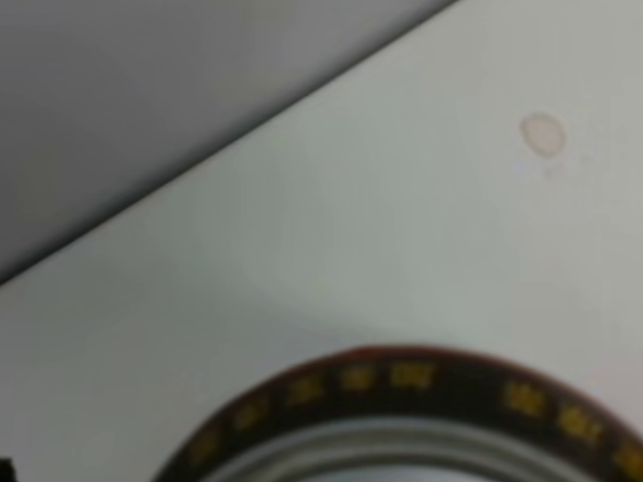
Report the depth value at pixel (472,253). (Unit: centimetres)
Answer: 17.4 centimetres
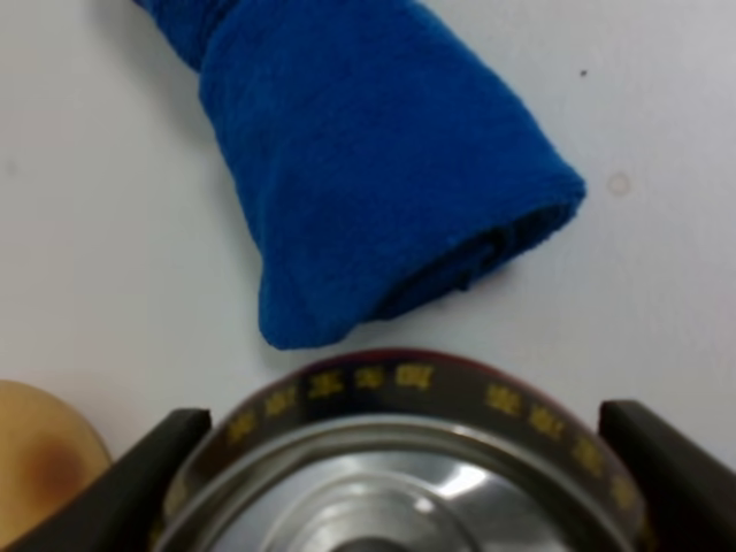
Report the depth value at pixel (139,408). (Unit: centimetres)
Answer: 19.7 centimetres
